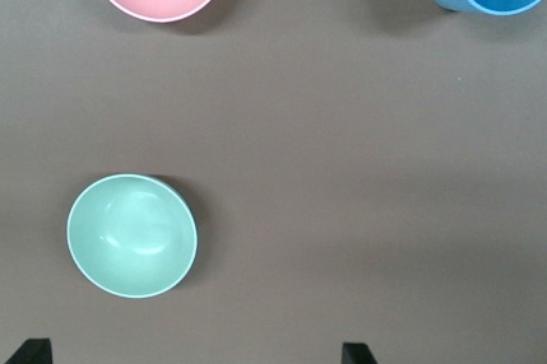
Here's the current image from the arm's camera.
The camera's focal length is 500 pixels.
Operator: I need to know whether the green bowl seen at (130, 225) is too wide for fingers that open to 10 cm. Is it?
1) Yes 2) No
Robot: 1
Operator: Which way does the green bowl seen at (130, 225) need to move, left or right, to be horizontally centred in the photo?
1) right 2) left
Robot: 1
